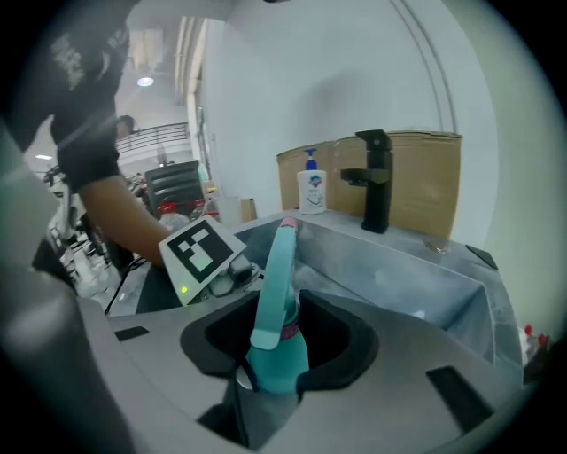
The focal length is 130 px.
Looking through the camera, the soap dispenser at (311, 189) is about 334 millimetres away.
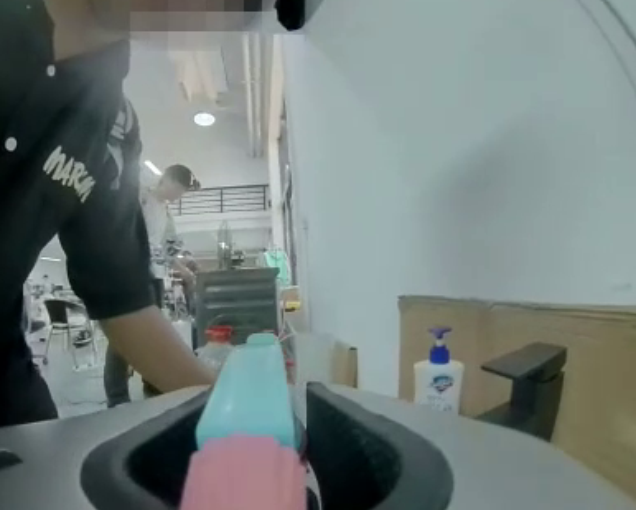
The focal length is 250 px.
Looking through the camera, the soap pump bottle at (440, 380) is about 351 millimetres away.
